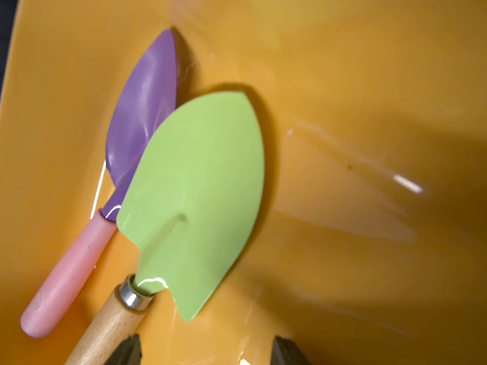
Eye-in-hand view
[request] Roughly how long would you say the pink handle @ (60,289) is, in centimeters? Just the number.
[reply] 9.9
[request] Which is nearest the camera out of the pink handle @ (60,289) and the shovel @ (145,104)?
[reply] shovel
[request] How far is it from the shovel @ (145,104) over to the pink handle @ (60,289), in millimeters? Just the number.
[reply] 133
